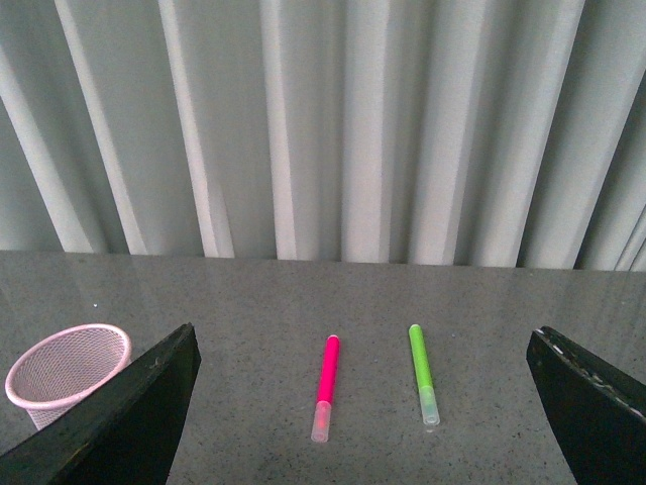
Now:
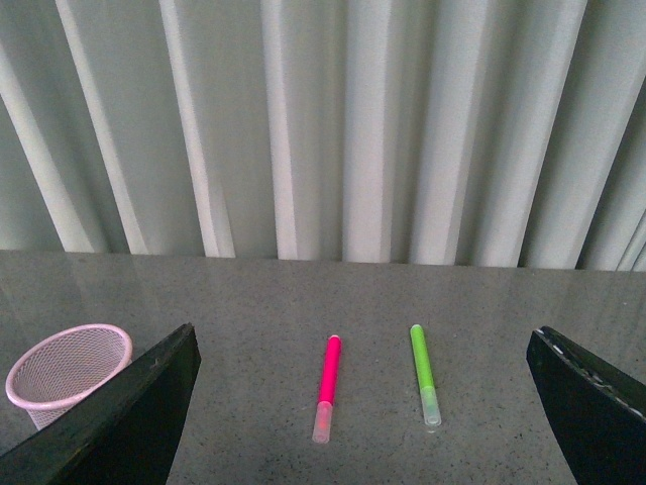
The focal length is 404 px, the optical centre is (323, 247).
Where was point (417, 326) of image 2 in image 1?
[416, 326]
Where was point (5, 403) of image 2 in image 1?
[4, 403]
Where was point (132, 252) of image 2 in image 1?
[132, 252]
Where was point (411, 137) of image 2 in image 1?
[409, 138]
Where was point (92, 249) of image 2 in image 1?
[91, 249]
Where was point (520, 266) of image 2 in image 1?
[518, 266]
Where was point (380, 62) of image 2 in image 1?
[378, 62]
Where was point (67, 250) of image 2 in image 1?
[66, 250]
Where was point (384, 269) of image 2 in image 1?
[382, 269]
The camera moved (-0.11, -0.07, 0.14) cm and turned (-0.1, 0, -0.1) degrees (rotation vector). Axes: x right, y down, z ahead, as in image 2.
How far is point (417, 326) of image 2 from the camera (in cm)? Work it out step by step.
In image 1: (416, 326)
Lens distortion: small
Without the rotation = (416, 326) rotated by (0.1, 0, 0.1) degrees = (416, 325)
Parallax in x = 416 − 417 = -1 px, too small to triangulate
Depth ≈ 49.4 cm
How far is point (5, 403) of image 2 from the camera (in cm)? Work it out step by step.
In image 1: (4, 403)
Lens distortion: small
Without the rotation = (4, 403) rotated by (0.1, 0, 0.1) degrees = (4, 402)
Parallax in x = 4 − 5 = -1 px, too small to triangulate
Depth ≈ 42.2 cm
